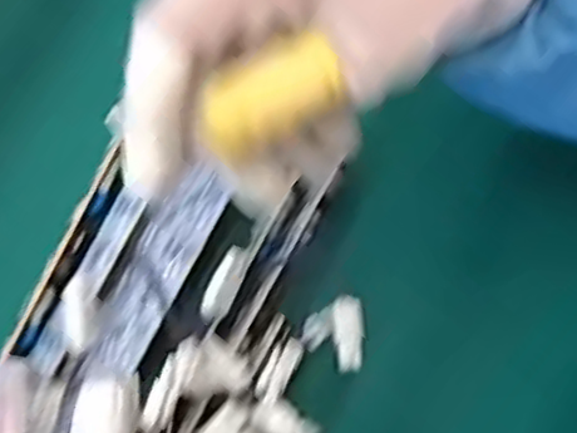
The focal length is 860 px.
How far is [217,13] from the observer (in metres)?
0.234

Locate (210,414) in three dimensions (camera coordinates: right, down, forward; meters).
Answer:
(-0.031, 0.079, 0.347)

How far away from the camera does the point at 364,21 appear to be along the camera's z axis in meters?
0.225

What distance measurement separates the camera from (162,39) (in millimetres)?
233

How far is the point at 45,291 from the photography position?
1.230 ft

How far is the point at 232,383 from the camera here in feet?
1.093

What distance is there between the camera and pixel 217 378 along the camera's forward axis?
1.094 feet

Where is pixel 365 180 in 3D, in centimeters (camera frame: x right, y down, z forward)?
(3.5, -1.7, 38.2)

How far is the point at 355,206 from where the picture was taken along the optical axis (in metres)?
0.382

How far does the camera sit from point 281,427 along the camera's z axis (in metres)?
0.299

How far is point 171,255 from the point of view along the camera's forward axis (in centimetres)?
37.4

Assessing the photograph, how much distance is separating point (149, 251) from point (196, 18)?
0.547 feet

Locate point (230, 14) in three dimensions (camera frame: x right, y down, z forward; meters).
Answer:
(-0.016, -0.056, 0.235)
